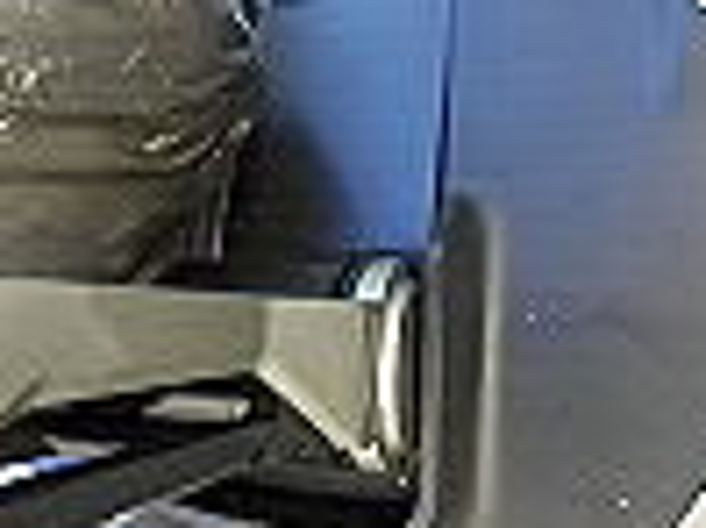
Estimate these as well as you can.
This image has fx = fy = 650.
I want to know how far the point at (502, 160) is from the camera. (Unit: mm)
The camera is 392 mm from the point at (502, 160).
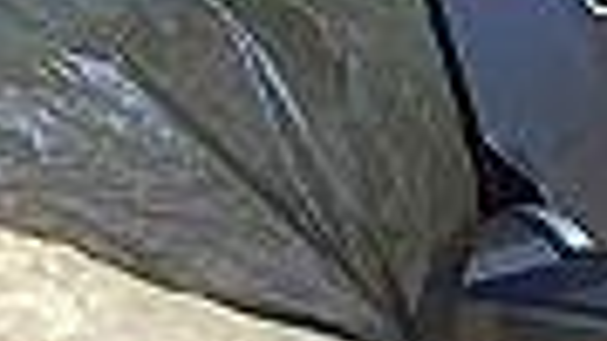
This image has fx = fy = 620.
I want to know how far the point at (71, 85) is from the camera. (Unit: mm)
The camera is 141 mm from the point at (71, 85).
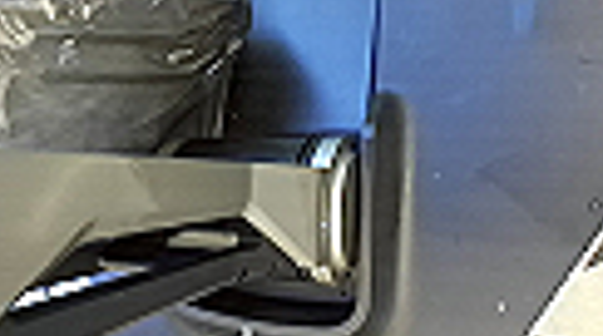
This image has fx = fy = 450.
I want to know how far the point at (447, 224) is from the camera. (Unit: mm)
The camera is 365 mm from the point at (447, 224).
